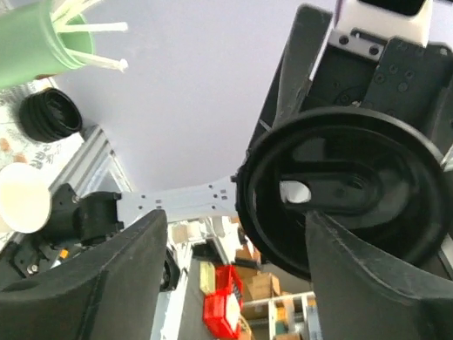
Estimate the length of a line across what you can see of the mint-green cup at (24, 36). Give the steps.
Actual size ≈ 10.2 cm
Edge pixels: (16, 9), (36, 78)
Size in the image = √((36 − 16)² + (78 − 9)²) = 72 px
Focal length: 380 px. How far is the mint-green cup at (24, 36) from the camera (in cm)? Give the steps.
Distance = focal length × actual size / size in the image = 380 × 10.2 / 72 = 53.8 cm
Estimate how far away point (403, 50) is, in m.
0.225
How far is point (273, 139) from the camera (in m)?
0.149
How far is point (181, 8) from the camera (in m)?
0.750
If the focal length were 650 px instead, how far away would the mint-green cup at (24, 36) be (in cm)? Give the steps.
Distance = focal length × actual size / size in the image = 650 × 10.2 / 72 = 92.1 cm
